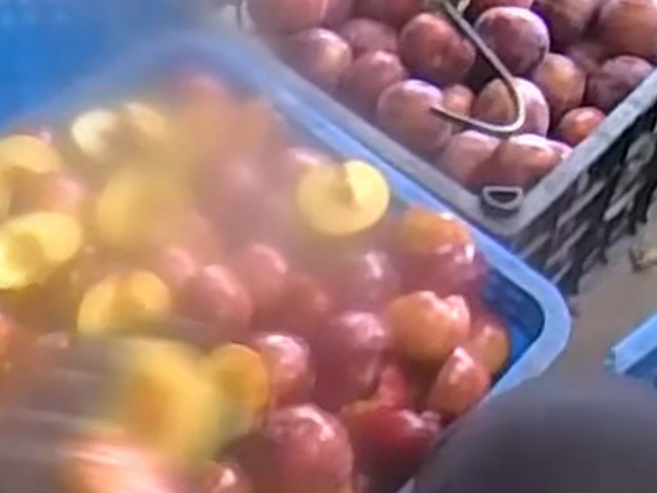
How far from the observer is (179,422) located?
39.7 centimetres

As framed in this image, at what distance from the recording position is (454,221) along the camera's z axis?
0.71 m

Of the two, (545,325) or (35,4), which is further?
(35,4)

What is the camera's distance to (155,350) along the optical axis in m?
0.40

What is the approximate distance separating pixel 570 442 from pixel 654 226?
2.341 feet

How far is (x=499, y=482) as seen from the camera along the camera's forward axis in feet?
1.54

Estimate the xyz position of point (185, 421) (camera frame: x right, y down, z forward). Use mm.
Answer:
(-49, 61, 398)

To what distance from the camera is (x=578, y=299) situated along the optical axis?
3.556 feet

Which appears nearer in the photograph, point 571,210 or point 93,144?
point 93,144

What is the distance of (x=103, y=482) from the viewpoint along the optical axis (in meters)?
0.35

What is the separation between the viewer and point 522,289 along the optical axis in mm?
701

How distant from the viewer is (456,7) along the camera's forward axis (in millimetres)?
884

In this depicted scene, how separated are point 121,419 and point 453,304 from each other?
0.32 metres

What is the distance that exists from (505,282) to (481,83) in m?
0.24

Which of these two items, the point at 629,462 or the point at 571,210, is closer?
the point at 629,462

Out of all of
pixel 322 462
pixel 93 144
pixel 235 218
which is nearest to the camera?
pixel 322 462

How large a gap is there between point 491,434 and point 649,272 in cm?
67.8

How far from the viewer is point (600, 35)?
3.107ft

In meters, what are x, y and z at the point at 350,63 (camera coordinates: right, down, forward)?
(0.018, -0.144, 0.887)

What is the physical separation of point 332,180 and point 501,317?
14.4 centimetres

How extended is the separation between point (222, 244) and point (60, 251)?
0.09m

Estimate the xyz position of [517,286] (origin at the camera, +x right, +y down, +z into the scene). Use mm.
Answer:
(120, 25, 703)

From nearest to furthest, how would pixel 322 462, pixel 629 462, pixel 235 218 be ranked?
pixel 629 462 < pixel 322 462 < pixel 235 218
